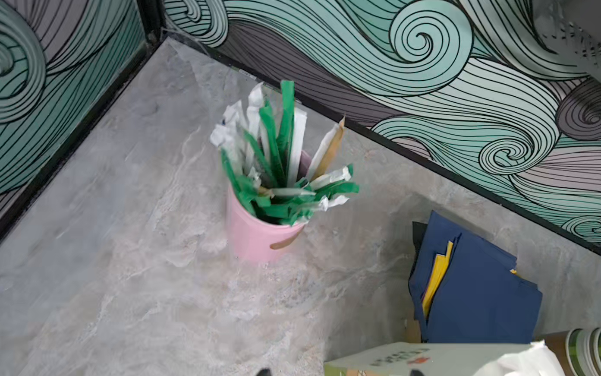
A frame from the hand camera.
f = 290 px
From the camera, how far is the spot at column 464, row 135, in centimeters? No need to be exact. The camera is 56 cm from the spot at column 464, row 135.
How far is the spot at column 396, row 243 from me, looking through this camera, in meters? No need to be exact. Approximately 0.51 m.
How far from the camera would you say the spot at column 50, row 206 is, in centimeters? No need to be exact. Roughly 42 cm.
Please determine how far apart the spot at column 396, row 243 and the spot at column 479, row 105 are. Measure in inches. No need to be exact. I get 11 in.
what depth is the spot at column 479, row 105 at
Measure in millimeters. The camera is 506 mm from the spot at column 479, row 105.
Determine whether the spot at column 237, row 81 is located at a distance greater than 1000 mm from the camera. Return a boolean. false
